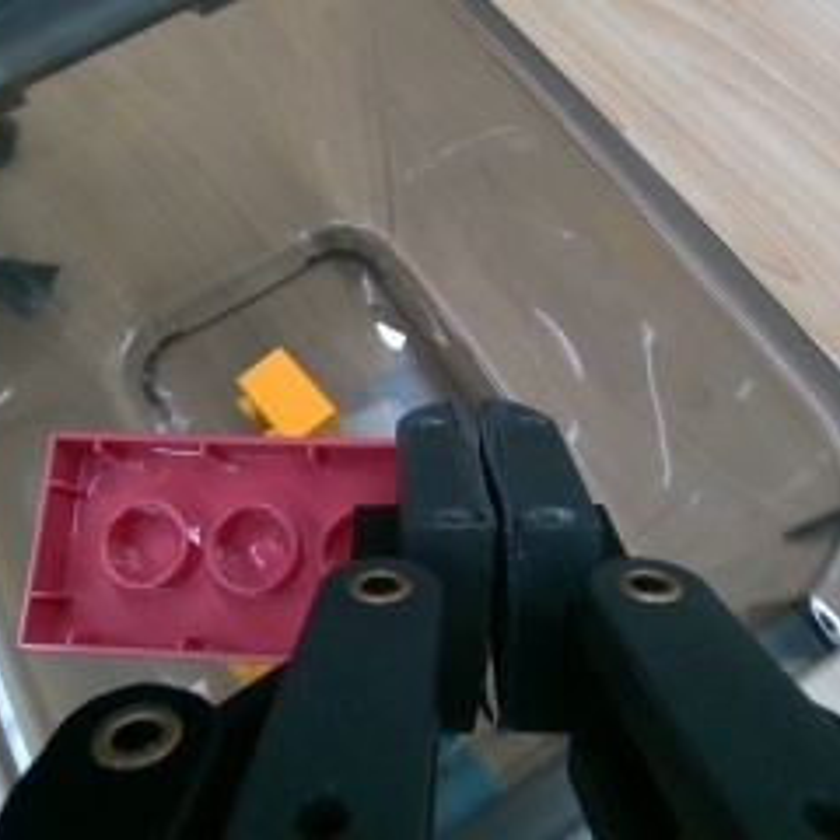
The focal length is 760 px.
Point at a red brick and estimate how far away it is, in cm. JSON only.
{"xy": [197, 565], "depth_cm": 10.9}
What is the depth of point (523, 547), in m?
0.07
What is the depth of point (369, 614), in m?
0.07
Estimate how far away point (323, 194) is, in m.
0.32
